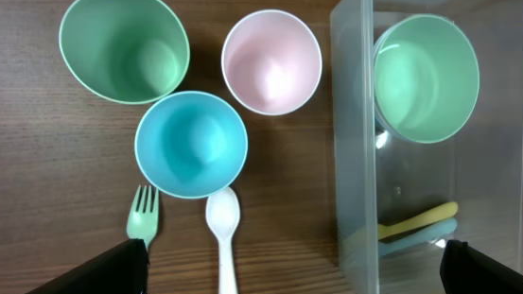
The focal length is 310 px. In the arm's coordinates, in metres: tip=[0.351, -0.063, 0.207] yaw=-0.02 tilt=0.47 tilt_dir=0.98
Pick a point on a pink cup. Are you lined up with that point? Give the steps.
Pink cup: at (270, 52)
Where the gripper would land: (235, 165)
Gap right in the image ~ 0.032 m
Gap up in the image ~ 0.112 m
Image right, in the arm's axes = (cos(yaw), sin(yaw)) = (cos(-0.02), sin(-0.02)) = (1.000, -0.020)
Image up, in the arm's axes = (-sin(yaw), cos(yaw)) = (0.020, 1.000)
Move = gap right * image right + gap up * image up = 0.032 * (1.000, -0.020) + 0.112 * (0.020, 1.000) = (0.034, 0.111) m
Goal = tip + move = (0.351, -0.063) + (0.034, 0.111) = (0.385, 0.048) m
Distance to move = sqrt(0.034**2 + 0.111**2) = 0.116 m
Lined up (within 0.02 m)? 0.116 >= 0.02, so no
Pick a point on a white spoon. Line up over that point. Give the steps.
White spoon: at (222, 213)
Where the gripper would land: (235, 165)
Gap right in the image ~ -0.013 m
Gap up in the image ~ -0.045 m
Image right, in the arm's axes = (cos(yaw), sin(yaw)) = (cos(-0.02), sin(-0.02)) = (1.000, -0.020)
Image up, in the arm's axes = (-sin(yaw), cos(yaw)) = (0.020, 1.000)
Move = gap right * image right + gap up * image up = -0.013 * (1.000, -0.020) + (-0.045) * (0.020, 1.000) = (-0.014, -0.045) m
Goal = tip + move = (0.351, -0.063) + (-0.014, -0.045) = (0.337, -0.108) m
Distance to move = sqrt((-0.014)**2 + (-0.045)**2) = 0.047 m
Lined up before the move (within 0.02 m)? 0.047 >= 0.02, so no
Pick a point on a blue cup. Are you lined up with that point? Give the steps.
Blue cup: at (191, 135)
Where the gripper would land: (235, 165)
Gap right in the image ~ -0.042 m
Gap up in the image ~ 0.030 m
Image right, in the arm's axes = (cos(yaw), sin(yaw)) = (cos(-0.02), sin(-0.02)) = (1.000, -0.020)
Image up, in the arm's axes = (-sin(yaw), cos(yaw)) = (0.020, 1.000)
Move = gap right * image right + gap up * image up = -0.042 * (1.000, -0.020) + 0.030 * (0.020, 1.000) = (-0.041, 0.031) m
Goal = tip + move = (0.351, -0.063) + (-0.041, 0.031) = (0.310, -0.032) m
Distance to move = sqrt((-0.041)**2 + 0.031**2) = 0.051 m
Lined up (within 0.02 m)? 0.051 >= 0.02, so no
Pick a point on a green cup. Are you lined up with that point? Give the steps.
Green cup: at (426, 60)
Where the gripper would land: (235, 165)
Gap right in the image ~ 0.201 m
Gap up in the image ~ 0.114 m
Image right, in the arm's axes = (cos(yaw), sin(yaw)) = (cos(-0.02), sin(-0.02)) = (1.000, -0.020)
Image up, in the arm's axes = (-sin(yaw), cos(yaw)) = (0.020, 1.000)
Move = gap right * image right + gap up * image up = 0.201 * (1.000, -0.020) + 0.114 * (0.020, 1.000) = (0.203, 0.110) m
Goal = tip + move = (0.351, -0.063) + (0.203, 0.110) = (0.554, 0.047) m
Distance to move = sqrt(0.203**2 + 0.110**2) = 0.231 m
Lined up (within 0.02 m)? 0.231 >= 0.02, so no
